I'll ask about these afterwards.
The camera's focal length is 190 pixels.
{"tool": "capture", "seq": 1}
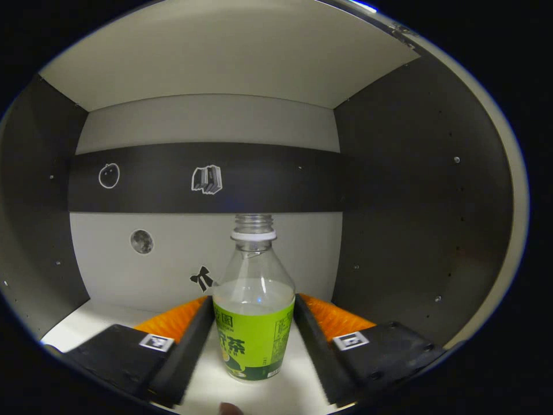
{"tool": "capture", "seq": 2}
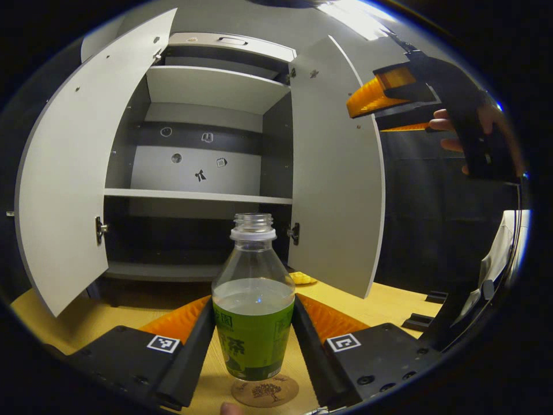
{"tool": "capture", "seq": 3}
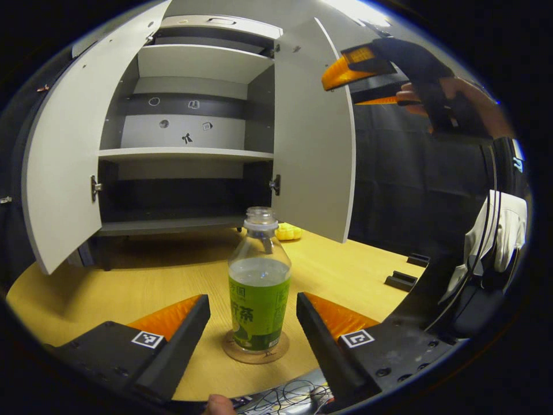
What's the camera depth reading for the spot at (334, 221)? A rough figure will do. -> 0.35 meters
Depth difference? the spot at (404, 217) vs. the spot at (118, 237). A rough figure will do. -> 0.55 meters
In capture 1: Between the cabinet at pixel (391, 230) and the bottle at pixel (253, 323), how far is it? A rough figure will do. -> 0.21 meters
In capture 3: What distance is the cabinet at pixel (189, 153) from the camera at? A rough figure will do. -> 0.37 meters
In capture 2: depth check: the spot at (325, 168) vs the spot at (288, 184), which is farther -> The spot at (288, 184)
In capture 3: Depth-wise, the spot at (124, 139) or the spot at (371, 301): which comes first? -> The spot at (371, 301)
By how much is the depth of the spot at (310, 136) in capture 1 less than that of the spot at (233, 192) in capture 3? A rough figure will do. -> 0.42 meters
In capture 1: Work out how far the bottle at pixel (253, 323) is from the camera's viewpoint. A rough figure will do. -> 0.10 meters
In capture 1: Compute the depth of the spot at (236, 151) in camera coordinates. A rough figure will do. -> 0.27 meters
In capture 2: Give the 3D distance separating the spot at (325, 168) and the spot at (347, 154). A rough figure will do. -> 0.07 meters
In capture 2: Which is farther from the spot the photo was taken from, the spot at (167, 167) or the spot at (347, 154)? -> The spot at (167, 167)
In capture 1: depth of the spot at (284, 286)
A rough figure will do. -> 0.12 meters
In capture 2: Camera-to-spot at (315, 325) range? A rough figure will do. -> 0.09 meters
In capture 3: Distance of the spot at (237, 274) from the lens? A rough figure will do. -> 0.17 meters
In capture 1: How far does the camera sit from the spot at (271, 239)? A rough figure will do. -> 0.12 meters
